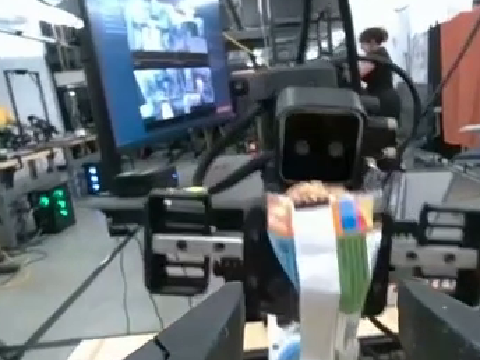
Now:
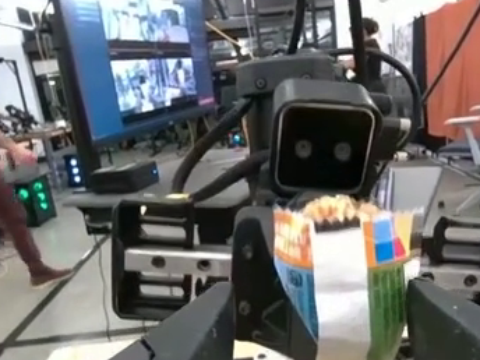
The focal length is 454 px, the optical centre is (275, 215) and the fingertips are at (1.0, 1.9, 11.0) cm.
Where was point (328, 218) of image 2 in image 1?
[304, 197]
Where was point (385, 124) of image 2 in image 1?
[372, 125]
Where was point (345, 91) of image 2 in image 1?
[338, 96]
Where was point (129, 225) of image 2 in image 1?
[156, 214]
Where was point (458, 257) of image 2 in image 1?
[440, 238]
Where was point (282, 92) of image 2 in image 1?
[284, 98]
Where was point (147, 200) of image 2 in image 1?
[170, 194]
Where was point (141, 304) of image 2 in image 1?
[168, 283]
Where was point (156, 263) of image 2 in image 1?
[180, 246]
